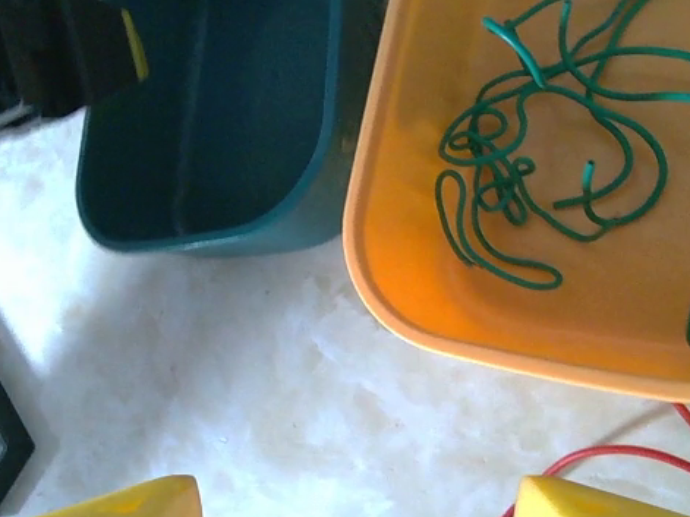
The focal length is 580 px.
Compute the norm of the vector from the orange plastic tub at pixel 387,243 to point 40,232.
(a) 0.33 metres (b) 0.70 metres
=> (a)
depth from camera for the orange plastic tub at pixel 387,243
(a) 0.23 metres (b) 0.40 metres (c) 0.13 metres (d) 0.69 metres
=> (a)
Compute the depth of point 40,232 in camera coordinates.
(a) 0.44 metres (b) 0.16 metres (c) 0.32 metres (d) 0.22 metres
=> (a)
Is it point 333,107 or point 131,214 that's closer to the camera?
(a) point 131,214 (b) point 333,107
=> (b)
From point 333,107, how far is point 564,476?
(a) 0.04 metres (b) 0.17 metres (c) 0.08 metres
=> (b)
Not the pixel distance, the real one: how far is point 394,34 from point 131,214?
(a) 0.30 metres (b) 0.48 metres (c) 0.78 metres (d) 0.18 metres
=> (d)
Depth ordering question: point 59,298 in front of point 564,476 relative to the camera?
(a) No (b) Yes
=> (a)
